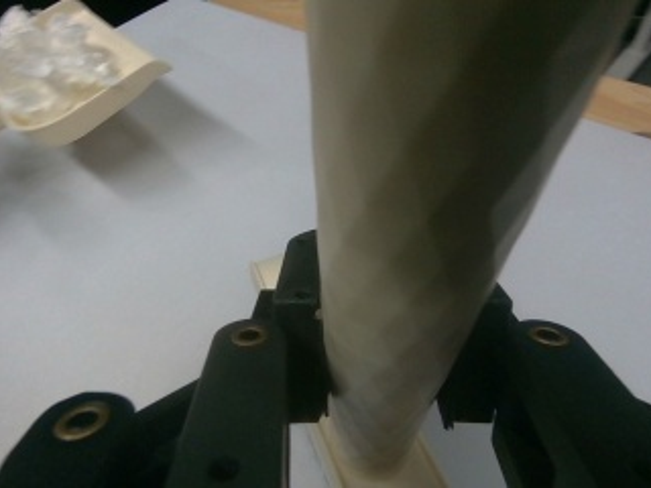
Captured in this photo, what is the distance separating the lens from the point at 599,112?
359mm

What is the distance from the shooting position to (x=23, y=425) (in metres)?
0.227

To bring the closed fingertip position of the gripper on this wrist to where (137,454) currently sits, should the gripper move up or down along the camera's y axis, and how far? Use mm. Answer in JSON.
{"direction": "down", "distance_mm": 23}

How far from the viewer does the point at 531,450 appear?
6.5 cm

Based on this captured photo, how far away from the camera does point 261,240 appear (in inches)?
11.26

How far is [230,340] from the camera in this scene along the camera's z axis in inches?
2.83

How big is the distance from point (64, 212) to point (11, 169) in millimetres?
90

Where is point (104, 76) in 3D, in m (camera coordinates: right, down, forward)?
(-0.144, -0.110, 0.289)

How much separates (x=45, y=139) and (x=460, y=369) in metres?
0.298

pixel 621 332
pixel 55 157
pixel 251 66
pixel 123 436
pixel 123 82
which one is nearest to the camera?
pixel 123 436

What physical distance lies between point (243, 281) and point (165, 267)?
2.13 inches

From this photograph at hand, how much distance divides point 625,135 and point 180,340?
32.9cm

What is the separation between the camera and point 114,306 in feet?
0.876

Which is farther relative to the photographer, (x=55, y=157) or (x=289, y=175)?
(x=55, y=157)

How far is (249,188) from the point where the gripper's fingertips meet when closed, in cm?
22.2

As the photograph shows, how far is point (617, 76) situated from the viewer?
1339 mm

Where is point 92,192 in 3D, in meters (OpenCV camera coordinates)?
(-0.177, -0.040, 0.336)

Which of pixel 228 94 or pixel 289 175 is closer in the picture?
pixel 289 175

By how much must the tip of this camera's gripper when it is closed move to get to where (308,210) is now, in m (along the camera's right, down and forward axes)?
(-0.021, -0.029, 0.187)

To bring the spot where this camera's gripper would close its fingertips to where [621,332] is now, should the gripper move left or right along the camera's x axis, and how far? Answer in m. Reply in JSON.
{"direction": "right", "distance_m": 0.140}

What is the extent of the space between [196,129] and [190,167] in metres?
0.050

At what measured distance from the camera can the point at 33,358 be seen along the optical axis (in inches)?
9.85

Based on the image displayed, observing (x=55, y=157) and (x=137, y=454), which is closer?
(x=137, y=454)

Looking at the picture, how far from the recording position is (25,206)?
336mm

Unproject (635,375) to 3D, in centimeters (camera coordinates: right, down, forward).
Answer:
(14.7, 6.2, 20.7)

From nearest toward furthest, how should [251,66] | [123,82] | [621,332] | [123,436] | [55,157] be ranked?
[123,436] → [621,332] → [123,82] → [55,157] → [251,66]

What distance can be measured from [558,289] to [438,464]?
117 mm
